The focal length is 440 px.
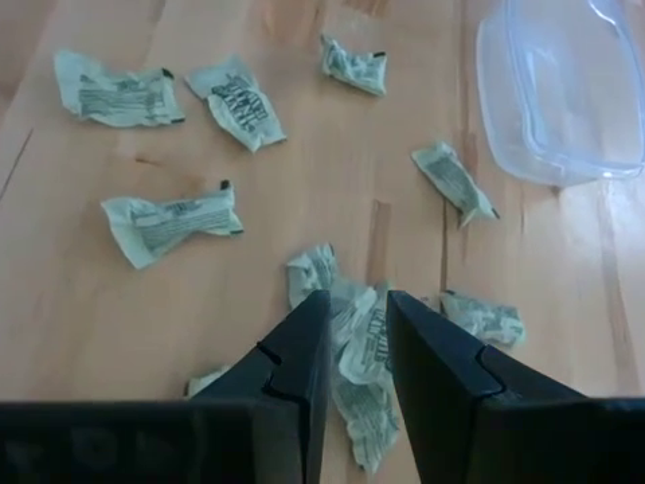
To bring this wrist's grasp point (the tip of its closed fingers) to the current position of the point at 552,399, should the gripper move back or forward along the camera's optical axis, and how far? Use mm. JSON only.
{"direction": "back", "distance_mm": 54}

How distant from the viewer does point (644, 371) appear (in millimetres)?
261

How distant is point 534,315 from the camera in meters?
0.25

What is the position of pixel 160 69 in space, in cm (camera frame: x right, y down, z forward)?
(-8.0, -8.5, 21.4)

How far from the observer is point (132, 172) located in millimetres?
200

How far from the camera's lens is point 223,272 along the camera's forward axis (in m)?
0.20

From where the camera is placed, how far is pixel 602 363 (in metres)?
0.25

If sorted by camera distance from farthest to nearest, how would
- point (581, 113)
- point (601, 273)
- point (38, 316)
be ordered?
point (581, 113)
point (601, 273)
point (38, 316)

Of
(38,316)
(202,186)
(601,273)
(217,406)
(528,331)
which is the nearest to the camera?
(217,406)

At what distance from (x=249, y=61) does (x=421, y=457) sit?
0.22 m

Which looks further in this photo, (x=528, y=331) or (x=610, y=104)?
(x=610, y=104)

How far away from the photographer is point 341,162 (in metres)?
0.24

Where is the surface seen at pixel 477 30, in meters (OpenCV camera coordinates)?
(0.110, -0.150, 0.306)

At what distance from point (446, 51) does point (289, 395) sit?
0.941 feet

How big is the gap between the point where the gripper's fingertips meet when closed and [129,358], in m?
0.12

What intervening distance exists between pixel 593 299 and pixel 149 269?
25.4cm

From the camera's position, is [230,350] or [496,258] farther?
[496,258]

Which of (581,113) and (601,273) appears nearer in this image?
(601,273)

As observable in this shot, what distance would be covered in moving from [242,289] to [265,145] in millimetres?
76

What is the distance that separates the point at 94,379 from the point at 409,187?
179mm

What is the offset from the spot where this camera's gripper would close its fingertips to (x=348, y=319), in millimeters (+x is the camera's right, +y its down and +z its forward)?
(0, 16, 87)

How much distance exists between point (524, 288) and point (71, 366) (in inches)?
9.09

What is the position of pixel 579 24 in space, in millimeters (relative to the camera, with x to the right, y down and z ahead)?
(208, -175, 347)

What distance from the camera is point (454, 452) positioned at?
0.07 m

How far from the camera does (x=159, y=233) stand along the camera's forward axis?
0.19m

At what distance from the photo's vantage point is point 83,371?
6.74 inches

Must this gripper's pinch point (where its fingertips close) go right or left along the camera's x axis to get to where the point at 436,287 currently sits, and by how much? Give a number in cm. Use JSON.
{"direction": "right", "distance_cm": 4.9}
